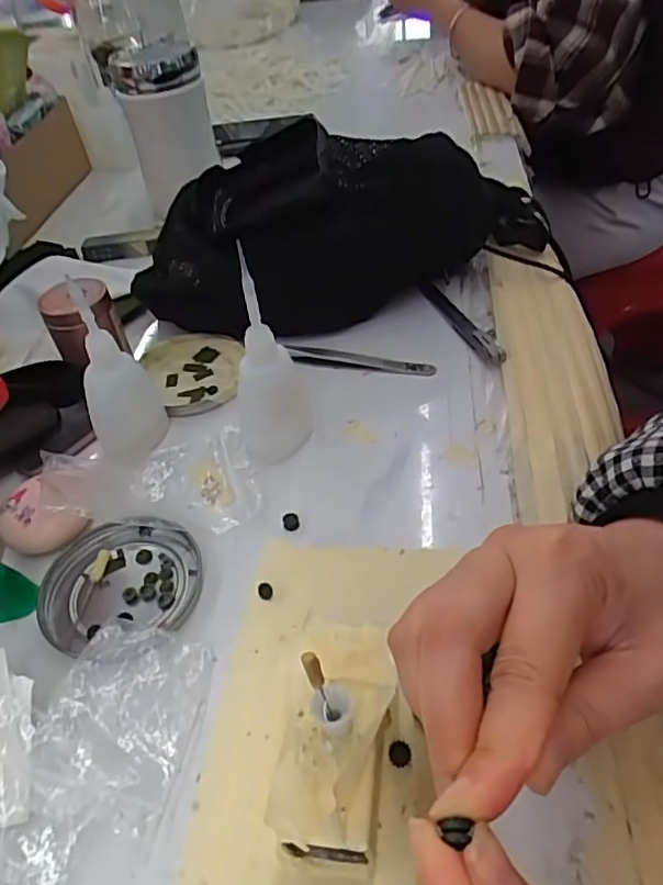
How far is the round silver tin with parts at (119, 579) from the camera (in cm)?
32.0
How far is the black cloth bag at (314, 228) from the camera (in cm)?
45.6
